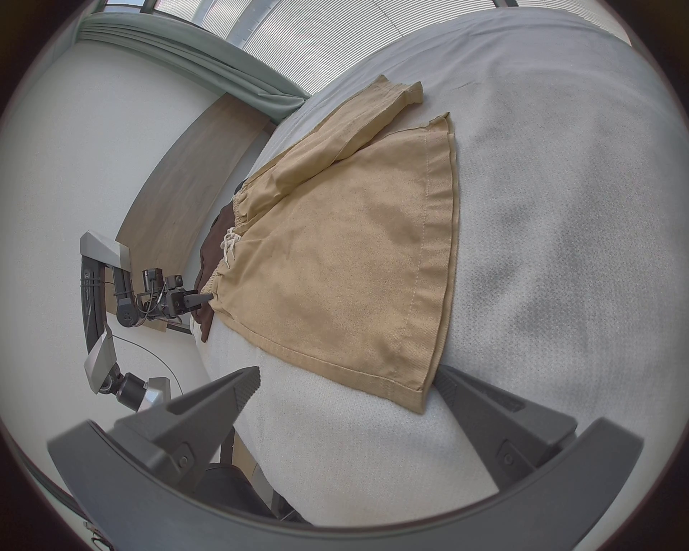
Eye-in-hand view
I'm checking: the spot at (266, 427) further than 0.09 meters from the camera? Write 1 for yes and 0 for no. 1
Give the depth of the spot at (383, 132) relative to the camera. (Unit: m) Roughly 0.177 meters.
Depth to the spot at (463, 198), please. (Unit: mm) 105 millimeters or so.
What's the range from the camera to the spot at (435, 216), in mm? 113 millimeters, roughly.
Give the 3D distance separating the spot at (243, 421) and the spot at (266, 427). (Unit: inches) They're about 2.4 inches apart.
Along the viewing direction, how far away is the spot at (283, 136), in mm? Maybe 644 millimeters.
